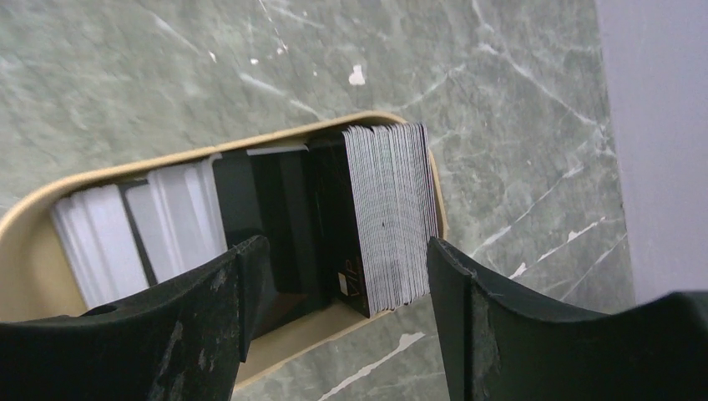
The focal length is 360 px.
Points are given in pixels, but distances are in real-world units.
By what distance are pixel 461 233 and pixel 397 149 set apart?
0.122 metres

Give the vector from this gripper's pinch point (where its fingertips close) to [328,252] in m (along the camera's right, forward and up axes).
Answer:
(-0.011, 0.041, -0.010)

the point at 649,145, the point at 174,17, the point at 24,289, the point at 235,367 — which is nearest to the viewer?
the point at 235,367

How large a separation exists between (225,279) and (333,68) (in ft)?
0.494

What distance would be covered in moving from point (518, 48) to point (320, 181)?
213 millimetres

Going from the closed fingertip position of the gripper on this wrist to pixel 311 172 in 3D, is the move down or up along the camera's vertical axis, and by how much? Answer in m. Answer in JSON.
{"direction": "up", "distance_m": 0.032}

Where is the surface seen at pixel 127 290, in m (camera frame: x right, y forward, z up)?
(-0.098, 0.151, -0.039)

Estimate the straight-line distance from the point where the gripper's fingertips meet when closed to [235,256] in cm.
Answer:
4.8

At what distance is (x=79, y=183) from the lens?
13.4 cm

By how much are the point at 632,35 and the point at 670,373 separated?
39.6cm

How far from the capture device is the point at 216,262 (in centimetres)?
11.1

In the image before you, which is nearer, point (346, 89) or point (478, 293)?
point (478, 293)

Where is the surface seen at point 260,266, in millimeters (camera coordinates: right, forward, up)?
(-39, 139, -26)

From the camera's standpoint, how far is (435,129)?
25.3cm

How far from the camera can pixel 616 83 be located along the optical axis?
1.141ft

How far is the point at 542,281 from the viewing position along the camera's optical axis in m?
0.317

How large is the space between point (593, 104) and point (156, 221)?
37.4 cm

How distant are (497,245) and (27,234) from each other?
0.281m

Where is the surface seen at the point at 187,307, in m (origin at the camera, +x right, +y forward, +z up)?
(-0.039, 0.082, -0.025)

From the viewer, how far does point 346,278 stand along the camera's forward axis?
0.180 metres

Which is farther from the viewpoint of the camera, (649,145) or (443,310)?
(649,145)

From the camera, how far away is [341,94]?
0.713 ft

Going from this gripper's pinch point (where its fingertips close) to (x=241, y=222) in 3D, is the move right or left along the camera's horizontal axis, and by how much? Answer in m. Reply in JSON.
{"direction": "left", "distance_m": 0.050}

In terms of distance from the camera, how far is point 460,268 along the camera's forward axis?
0.101 m

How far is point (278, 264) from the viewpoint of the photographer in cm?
18.0

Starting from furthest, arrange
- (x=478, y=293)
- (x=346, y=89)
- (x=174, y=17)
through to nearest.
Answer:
1. (x=346, y=89)
2. (x=174, y=17)
3. (x=478, y=293)

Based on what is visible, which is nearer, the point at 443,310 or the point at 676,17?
the point at 443,310
